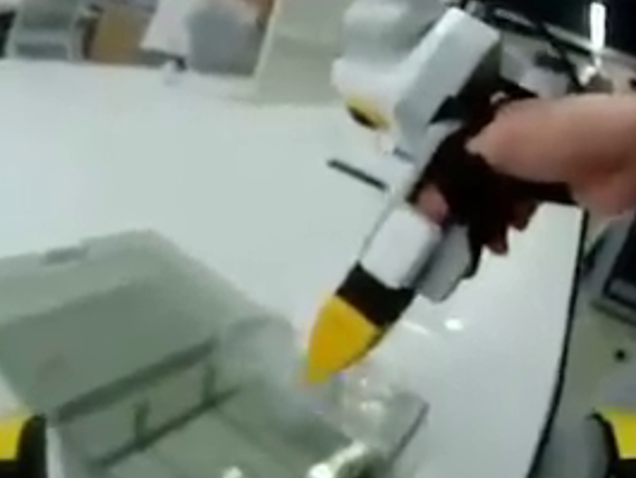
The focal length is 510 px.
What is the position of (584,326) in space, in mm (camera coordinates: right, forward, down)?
(1404, 2395, 481)

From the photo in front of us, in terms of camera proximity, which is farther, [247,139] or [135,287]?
[247,139]

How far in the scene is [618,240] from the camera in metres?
2.563

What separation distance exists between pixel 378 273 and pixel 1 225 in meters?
0.344

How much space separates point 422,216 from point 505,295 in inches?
16.45

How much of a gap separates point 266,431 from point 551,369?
0.972ft

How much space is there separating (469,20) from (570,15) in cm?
526.3

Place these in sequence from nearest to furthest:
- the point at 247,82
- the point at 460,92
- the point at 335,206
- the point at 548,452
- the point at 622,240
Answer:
1. the point at 460,92
2. the point at 548,452
3. the point at 335,206
4. the point at 247,82
5. the point at 622,240

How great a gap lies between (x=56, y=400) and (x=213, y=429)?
0.098m

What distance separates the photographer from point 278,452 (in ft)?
0.890

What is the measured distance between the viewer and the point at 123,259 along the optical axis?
34.2cm

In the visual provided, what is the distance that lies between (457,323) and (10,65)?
3.351ft

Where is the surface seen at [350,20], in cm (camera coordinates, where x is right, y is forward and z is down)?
(1.6, 22.7, -10.4)

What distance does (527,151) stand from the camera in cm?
20.2

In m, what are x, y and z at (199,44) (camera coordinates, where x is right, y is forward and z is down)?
(-0.366, 1.454, -0.597)

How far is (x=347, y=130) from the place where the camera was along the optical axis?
1243 mm

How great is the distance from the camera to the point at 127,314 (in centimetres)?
31.7

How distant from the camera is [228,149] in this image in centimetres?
79.3

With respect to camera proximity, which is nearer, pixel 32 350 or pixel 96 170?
pixel 32 350

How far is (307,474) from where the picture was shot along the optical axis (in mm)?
261

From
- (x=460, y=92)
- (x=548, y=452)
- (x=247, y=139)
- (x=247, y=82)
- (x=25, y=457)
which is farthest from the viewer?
(x=247, y=82)

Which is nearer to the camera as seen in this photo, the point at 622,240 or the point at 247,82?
the point at 247,82

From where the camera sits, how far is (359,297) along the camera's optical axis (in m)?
0.218
